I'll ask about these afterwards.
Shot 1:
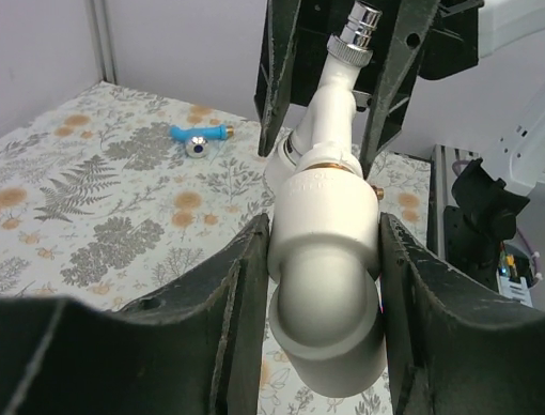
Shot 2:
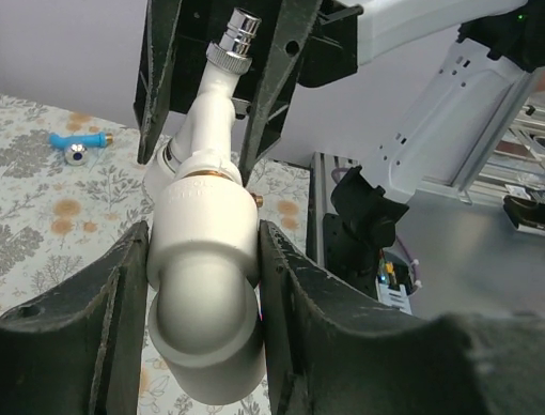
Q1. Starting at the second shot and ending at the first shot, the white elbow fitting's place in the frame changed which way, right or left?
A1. right

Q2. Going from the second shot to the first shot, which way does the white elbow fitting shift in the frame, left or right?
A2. right

